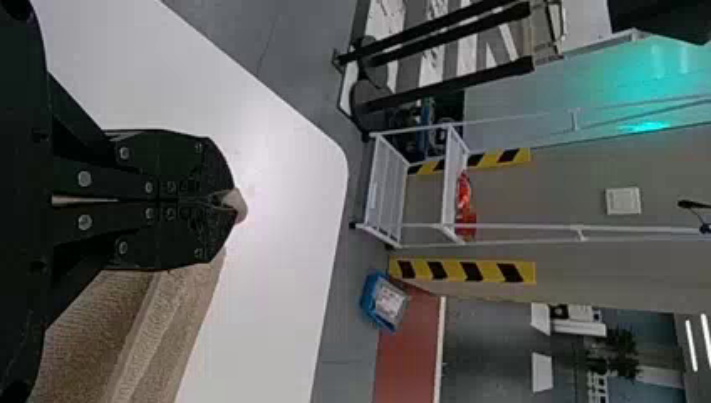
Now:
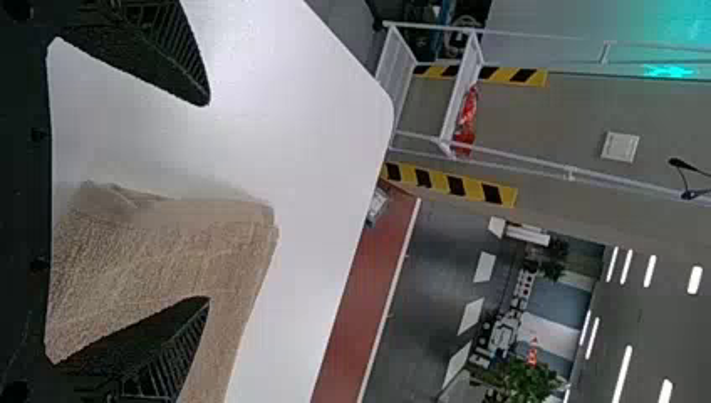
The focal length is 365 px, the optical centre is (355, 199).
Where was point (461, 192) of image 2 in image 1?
[479, 276]
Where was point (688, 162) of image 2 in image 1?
[698, 201]
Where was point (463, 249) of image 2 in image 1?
[507, 350]
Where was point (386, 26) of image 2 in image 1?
[373, 136]
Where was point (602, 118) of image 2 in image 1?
[595, 178]
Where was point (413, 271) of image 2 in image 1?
[453, 382]
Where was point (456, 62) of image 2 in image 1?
[444, 156]
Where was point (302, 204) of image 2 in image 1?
[255, 233]
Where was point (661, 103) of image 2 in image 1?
[646, 153]
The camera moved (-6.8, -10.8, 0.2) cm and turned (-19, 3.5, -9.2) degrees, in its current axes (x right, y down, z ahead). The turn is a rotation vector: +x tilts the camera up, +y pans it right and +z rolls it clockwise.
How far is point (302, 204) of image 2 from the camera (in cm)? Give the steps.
Same point in image 1: (255, 233)
Lens distortion: small
With the camera's turn undone = (255, 233) rotated by (19, -3.5, 9.2) degrees = (232, 91)
Disparity in y = 91 - 204 = -113 px
Pixels from centre = 91 - 199 = -108 px
Depth = (focal length × move down - pixels from centre × move ahead) / disparity = (365 × (-10.8) - (-108) × 0.2) / (-113) = (-3942 - (-21.6)) / (-113) = -3920.4 / (-113) = 34.7 cm
